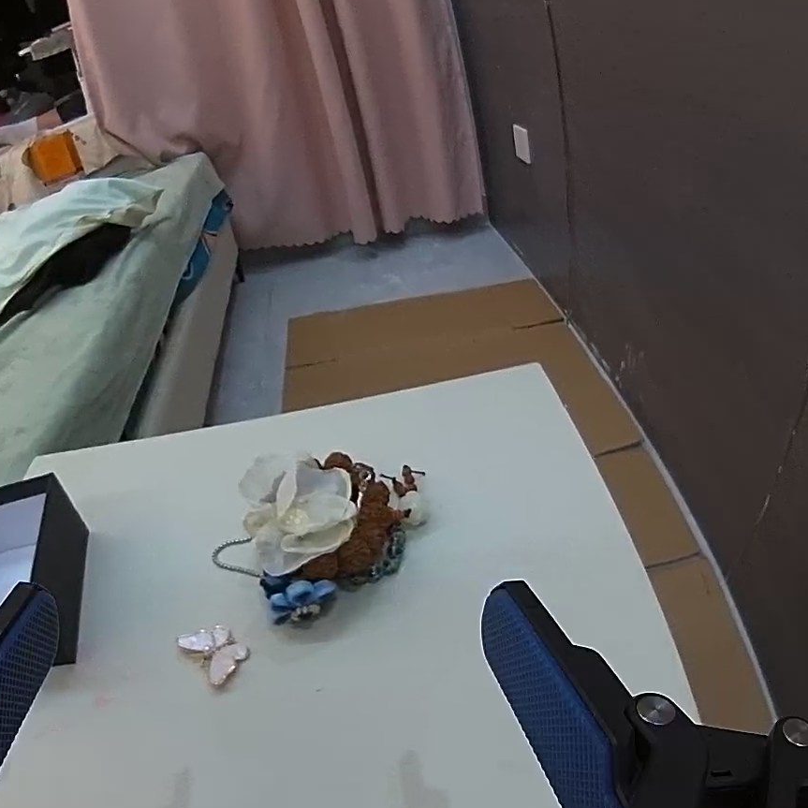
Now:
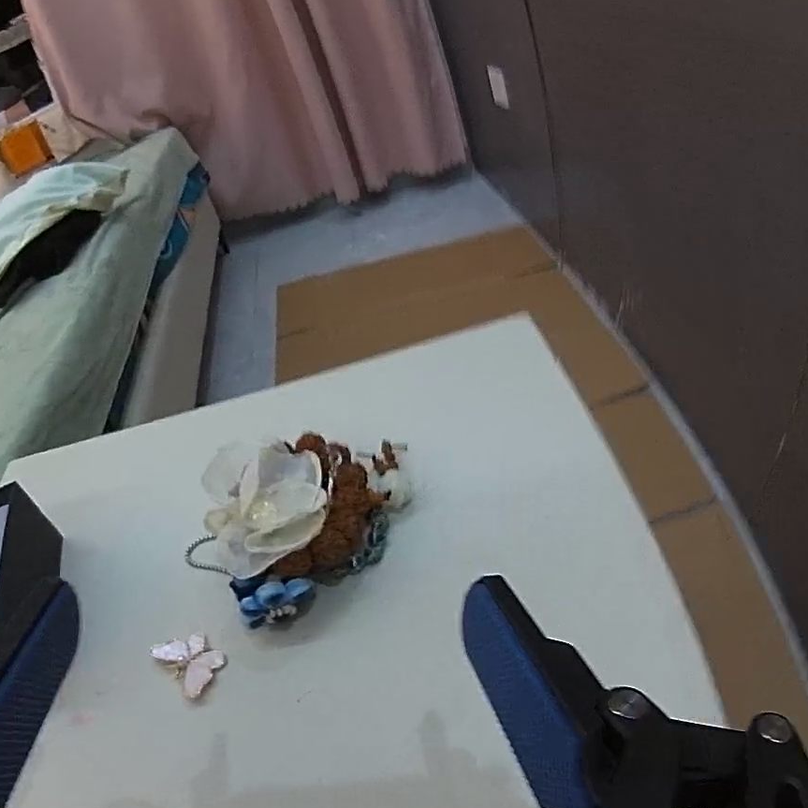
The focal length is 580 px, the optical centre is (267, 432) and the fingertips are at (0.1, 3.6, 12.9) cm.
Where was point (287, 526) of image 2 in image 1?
[320, 531]
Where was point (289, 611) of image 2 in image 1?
[313, 610]
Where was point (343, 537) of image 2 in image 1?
[367, 547]
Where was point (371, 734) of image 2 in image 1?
[384, 725]
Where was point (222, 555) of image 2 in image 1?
[250, 558]
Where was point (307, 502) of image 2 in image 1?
[337, 512]
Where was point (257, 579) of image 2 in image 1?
[287, 577]
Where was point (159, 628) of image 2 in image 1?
[183, 621]
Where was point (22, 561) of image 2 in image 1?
[53, 549]
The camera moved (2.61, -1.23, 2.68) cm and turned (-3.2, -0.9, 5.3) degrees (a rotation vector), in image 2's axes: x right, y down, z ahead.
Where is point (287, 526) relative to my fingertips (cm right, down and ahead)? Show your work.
In image 1: (320, 531)
Lens distortion: small
Corrected for the turn = (320, 531) rotated by (3.2, 0.9, -5.3) degrees = (336, 492)
Disparity in x = 336 − 287 = 49 px
Pixels from centre = 336 − 267 = 69 px
Depth = (focal length × move right − pixels from centre × move ahead) ÷ disparity = (580 × 2.61 − 69 × 2.68) ÷ 49 = (1513.8 − 184.92) ÷ 49 = 1328.88 ÷ 49 = 27.1 cm
Right of the camera = (x − centre x) × depth ÷ focal length = (287 − 267) × 27.1 ÷ 580 = 0.9 cm
Down from the camera = (y − centre y) × depth ÷ focal length = (526 − 432) × 27.1 ÷ 580 = 4.4 cm
From the fingertips = (right, down, depth) − fingertips = (0.9, 4.4, 27.1) − (0.1, 3.6, 12.9) = (0.8, 0.8, 14.2) cm
Between the fingers? no
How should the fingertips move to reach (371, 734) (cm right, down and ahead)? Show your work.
In image 1: (384, 725)
Lens distortion: significant, but it mostly cancels in the depth
Corrected for the turn = (384, 725) rotated by (3.2, 0.9, -5.3) degrees = (415, 674)
Disparity in y = 674 − 734 = -60 px
Pixels from centre = 674 − 432 = 242 px
Depth = (focal length × move down − pixels from centre × move ahead) ÷ disparity = (580 × (-1.23) − 242 × 2.68) ÷ (-60) = (-713.4 − 648.56) ÷ (-60) = -1361.96 ÷ (-60) = 22.7 cm
Right of the camera ≈ 4.6 cm
Down from the camera ≈ 13.3 cm
From the fingertips = (right, down, depth) − fingertips = (4.6, 13.3, 22.7) − (0.1, 3.6, 12.9) = (4.5, 9.7, 9.8) cm
Between the fingers? no
